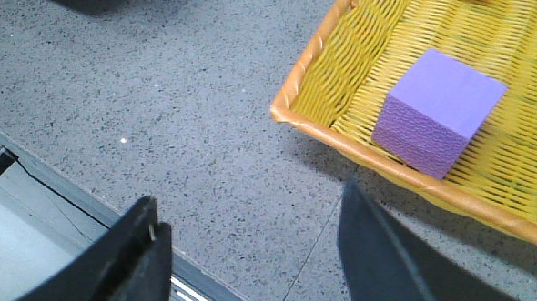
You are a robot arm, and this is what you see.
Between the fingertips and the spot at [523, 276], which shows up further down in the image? In the image, the spot at [523, 276] appears further down.
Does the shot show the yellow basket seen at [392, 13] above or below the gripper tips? The yellow basket seen at [392, 13] appears above the gripper tips in the shot.
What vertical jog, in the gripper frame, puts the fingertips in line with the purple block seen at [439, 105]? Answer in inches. The up/down offset of the purple block seen at [439, 105] from the tool axis, in the end effector's frame, is 1.4 inches down.
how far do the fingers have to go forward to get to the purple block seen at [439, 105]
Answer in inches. For the fingertips to be even with the purple block seen at [439, 105], the arm must advance 7.3 inches.
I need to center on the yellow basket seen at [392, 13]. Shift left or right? To reach the yellow basket seen at [392, 13], the hand has to go right.
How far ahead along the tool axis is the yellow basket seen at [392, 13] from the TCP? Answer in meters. The yellow basket seen at [392, 13] lies ahead of the gripper tips, along the gripper axis, by 0.336 meters.
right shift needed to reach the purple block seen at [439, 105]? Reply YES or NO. YES.
